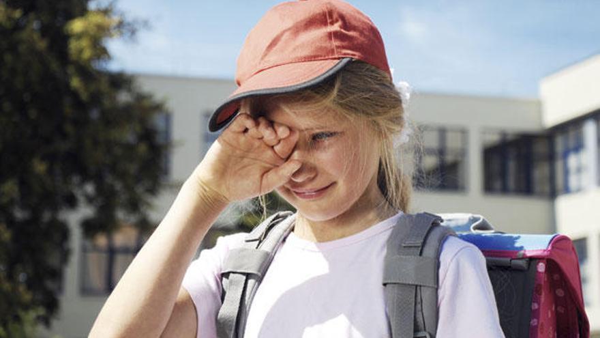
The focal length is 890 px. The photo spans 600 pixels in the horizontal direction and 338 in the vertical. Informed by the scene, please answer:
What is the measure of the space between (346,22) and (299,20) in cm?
10

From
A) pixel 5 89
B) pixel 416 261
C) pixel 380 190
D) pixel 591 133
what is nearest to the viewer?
pixel 416 261

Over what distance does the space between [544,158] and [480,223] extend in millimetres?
25370

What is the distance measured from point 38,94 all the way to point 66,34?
1.19 metres

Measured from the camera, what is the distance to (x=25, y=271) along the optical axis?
1409cm

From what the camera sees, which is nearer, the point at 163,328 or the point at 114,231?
the point at 163,328

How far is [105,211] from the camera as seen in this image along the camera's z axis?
591 inches

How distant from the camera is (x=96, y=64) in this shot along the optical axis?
1502 cm

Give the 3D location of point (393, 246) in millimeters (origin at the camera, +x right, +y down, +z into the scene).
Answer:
(183, 152, 1745)

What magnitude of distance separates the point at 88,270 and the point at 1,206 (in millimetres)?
10765

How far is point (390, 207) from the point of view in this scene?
196 centimetres

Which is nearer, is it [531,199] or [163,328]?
[163,328]

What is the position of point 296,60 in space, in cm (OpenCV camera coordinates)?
(-1, -22, 176)

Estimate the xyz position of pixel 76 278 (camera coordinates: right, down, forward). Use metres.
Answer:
(-5.94, 2.92, 23.56)

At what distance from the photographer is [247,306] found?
188 cm

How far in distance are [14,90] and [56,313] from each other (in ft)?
12.8

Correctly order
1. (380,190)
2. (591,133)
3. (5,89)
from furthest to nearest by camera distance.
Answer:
1. (591,133)
2. (5,89)
3. (380,190)

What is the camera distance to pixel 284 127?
173cm

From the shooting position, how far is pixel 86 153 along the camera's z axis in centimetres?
1436

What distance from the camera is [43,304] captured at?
14.7 m

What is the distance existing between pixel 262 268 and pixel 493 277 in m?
0.49

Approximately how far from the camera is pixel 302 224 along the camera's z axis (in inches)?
78.4

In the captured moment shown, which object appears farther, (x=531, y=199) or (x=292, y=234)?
(x=531, y=199)
